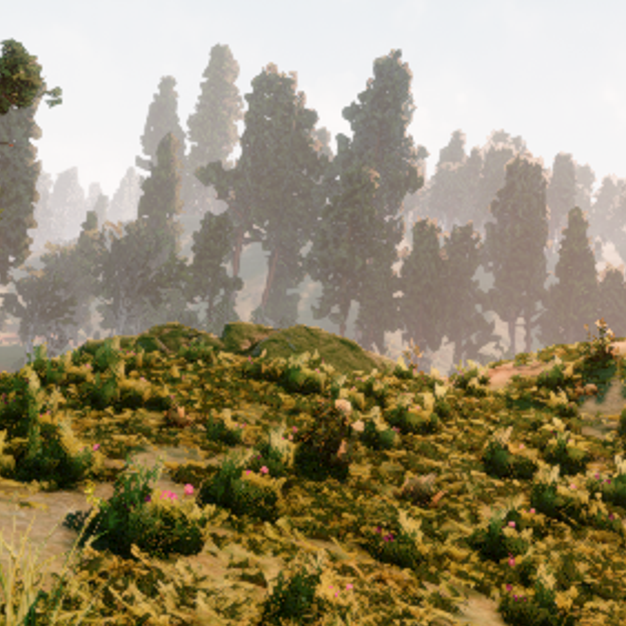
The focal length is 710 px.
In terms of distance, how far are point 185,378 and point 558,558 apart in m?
5.39

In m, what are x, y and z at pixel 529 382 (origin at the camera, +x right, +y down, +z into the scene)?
(3.99, 1.15, 14.07)

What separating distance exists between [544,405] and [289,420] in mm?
5645

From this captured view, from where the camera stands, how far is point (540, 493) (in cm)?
884

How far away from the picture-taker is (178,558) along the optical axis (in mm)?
4513

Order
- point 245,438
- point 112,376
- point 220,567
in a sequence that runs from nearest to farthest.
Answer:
point 220,567 < point 245,438 < point 112,376

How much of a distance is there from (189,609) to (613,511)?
6749 mm

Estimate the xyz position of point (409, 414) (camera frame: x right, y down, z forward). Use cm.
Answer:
(133, 132, 1070)

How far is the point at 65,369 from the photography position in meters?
10.1

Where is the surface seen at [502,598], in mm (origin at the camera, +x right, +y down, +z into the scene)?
(1263, 1866, 5400)

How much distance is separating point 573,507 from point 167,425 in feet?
15.2

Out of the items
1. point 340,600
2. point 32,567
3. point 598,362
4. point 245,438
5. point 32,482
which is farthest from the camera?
point 598,362

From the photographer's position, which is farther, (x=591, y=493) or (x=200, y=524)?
(x=591, y=493)

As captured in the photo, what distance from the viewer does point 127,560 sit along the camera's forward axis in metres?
4.23

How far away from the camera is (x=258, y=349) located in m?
17.6

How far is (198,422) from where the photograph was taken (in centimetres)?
872

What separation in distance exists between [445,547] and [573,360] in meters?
9.68

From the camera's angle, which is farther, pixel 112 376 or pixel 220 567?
pixel 112 376

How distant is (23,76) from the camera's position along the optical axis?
91.9 feet

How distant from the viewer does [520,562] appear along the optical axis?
6.31 metres

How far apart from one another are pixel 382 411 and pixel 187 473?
5.27 m

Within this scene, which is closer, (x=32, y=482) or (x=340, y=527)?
(x=32, y=482)

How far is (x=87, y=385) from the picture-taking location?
959 cm
